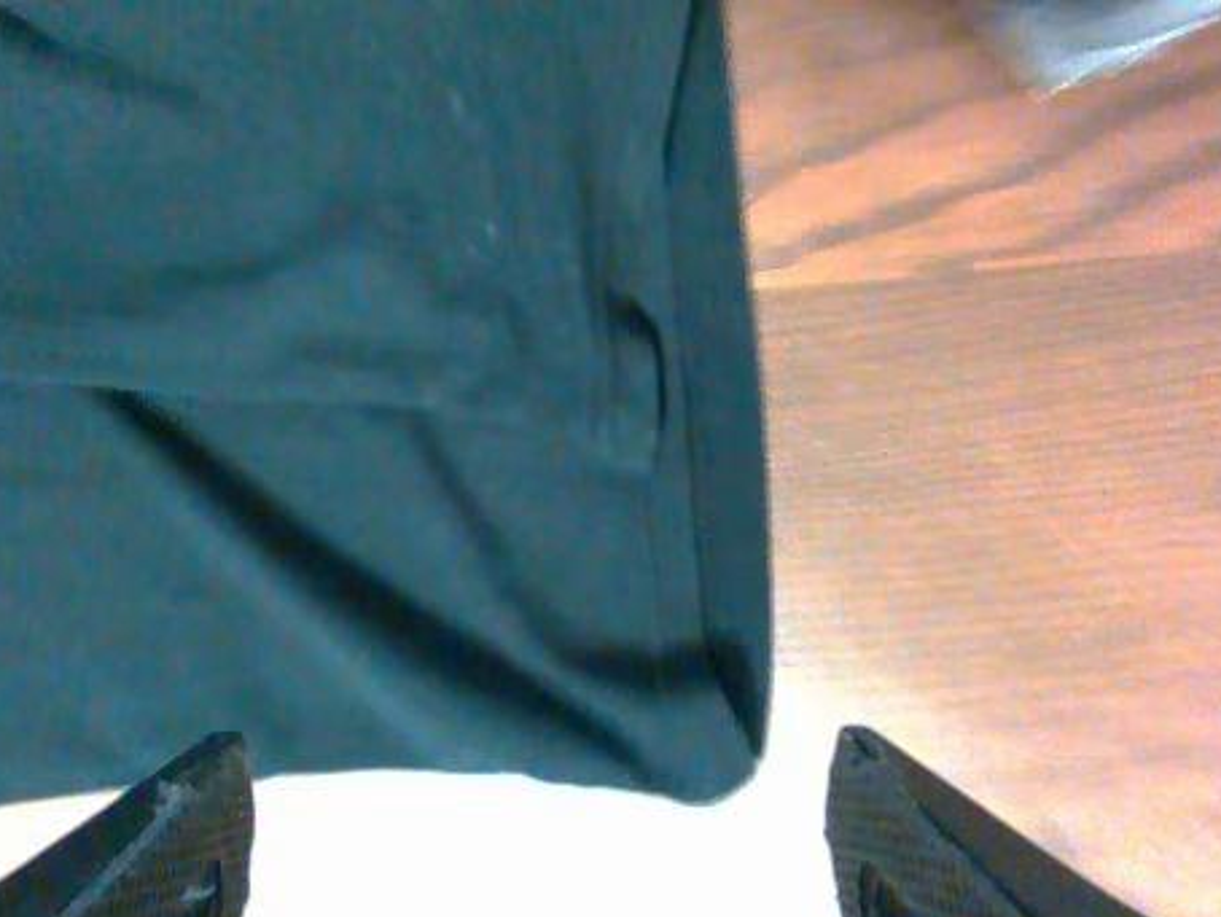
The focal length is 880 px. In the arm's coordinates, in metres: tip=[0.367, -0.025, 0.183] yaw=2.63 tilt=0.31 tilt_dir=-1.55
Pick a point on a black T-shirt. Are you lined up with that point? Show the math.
Black T-shirt: at (224, 367)
Where the gripper would land: (636, 492)
Offset right in the picture ≈ -0.143 m
Offset up in the picture ≈ 0.040 m
Picture right, in the arm's axes = (cos(yaw), sin(yaw)) = (cos(2.63), sin(2.63)) = (-0.872, 0.490)
Picture up, in the arm's axes = (-sin(yaw), cos(yaw)) = (-0.490, -0.872)
Move = offset right · picture right + offset up · picture up = -0.143 · (-0.872, 0.490) + 0.040 · (-0.490, -0.872) = (0.105, -0.105) m
New position = tip + move = (0.367, -0.025) + (0.105, -0.105) = (0.472, -0.130) m
Length of the move = √(0.105² + (-0.105)²) = 0.148 m
Lined up (within 0.02 m)? 0.148 ≥ 0.02, so no
